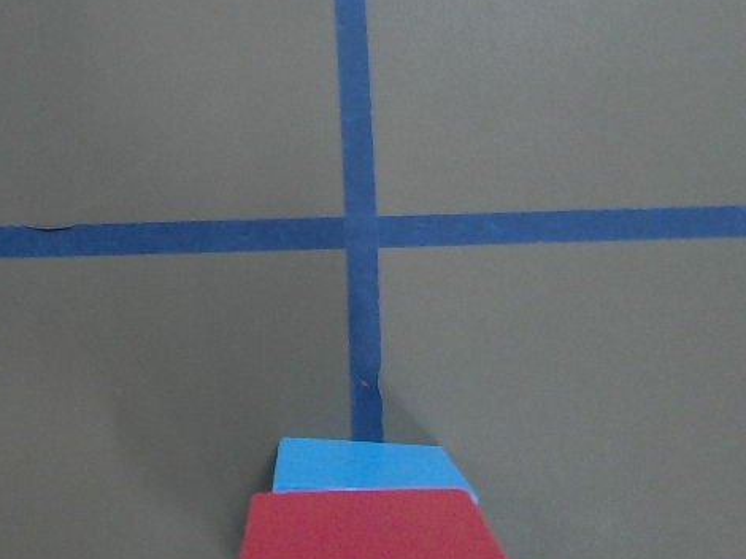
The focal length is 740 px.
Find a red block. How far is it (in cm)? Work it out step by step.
Location: (378, 545)
Endpoints: (243, 545), (497, 545)
Apparent size = 497 − 243 = 254 px
Real size ≈ 4.8 cm
Distance = focal length × real size / apparent size = 740 × 4.8 / 254 = 14.0 cm
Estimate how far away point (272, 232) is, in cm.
23.2
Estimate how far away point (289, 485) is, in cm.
18.4
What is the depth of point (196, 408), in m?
0.229
